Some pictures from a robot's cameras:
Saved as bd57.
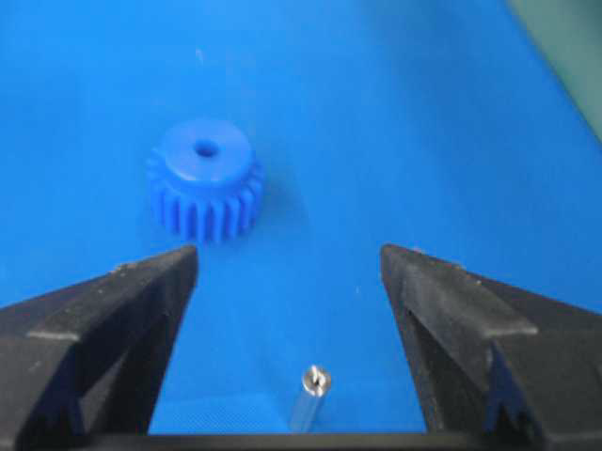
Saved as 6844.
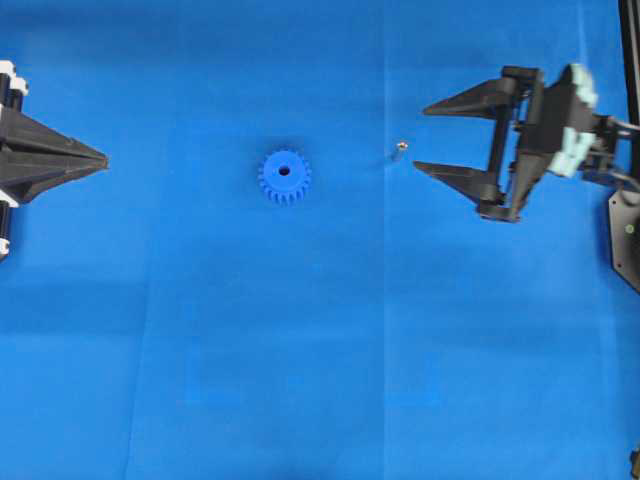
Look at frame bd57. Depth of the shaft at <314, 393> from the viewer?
24.1 centimetres

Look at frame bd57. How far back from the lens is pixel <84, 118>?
39.5 centimetres

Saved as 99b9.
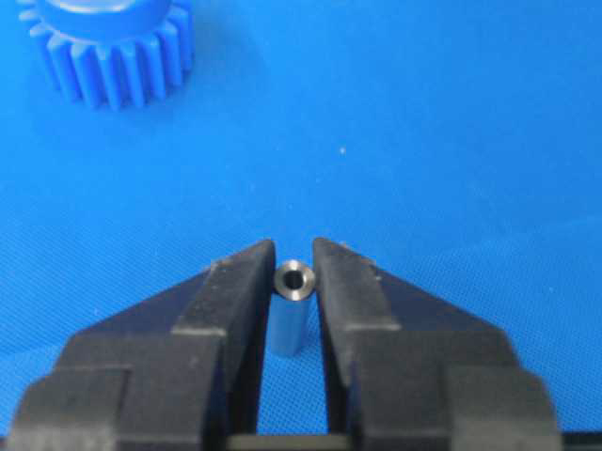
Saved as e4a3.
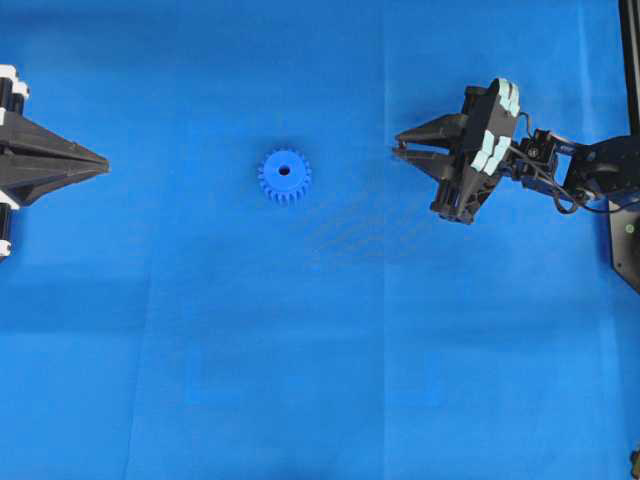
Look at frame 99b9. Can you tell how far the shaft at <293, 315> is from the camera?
15.8 centimetres

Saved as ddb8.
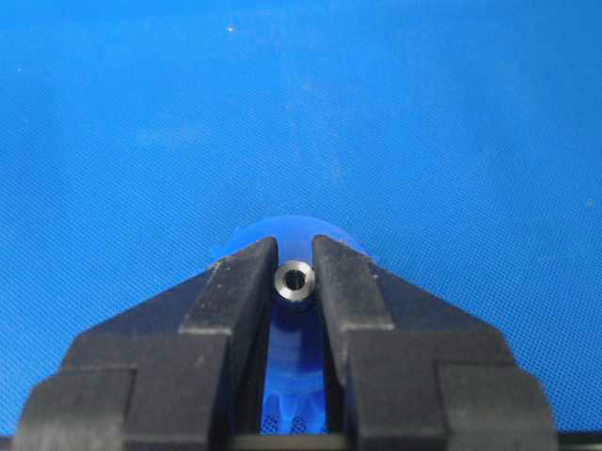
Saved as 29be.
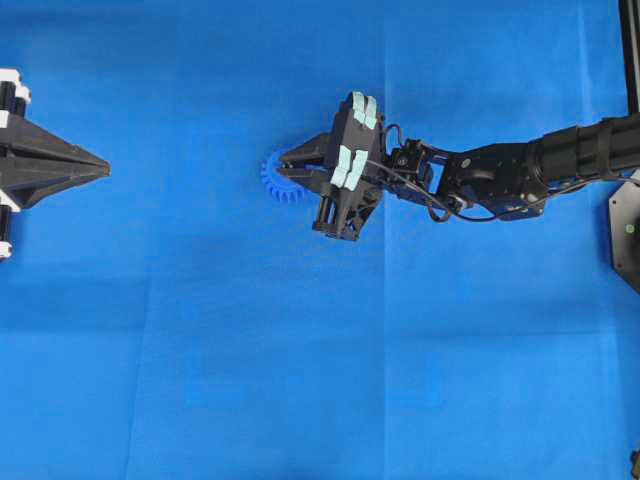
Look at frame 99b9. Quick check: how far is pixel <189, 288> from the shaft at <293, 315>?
4.6 centimetres

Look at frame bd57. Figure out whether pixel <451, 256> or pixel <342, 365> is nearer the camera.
Pixel <342, 365>

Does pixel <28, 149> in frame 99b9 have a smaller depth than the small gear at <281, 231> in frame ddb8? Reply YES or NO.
NO

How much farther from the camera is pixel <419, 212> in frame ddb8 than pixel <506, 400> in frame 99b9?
15.0 centimetres

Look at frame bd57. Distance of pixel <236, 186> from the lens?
31.9 centimetres

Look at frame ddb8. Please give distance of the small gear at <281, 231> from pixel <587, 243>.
12.6 centimetres

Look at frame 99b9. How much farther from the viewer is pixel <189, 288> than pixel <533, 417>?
4.0 centimetres

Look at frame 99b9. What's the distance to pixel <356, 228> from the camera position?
22.4 centimetres

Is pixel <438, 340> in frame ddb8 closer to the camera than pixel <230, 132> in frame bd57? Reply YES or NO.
YES

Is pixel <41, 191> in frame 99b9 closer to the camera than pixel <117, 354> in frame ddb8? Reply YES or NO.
NO

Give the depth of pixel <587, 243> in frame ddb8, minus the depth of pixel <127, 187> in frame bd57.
-13.5 centimetres

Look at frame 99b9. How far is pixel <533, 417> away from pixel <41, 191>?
19.3 centimetres

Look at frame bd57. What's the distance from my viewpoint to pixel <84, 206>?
34.6 centimetres

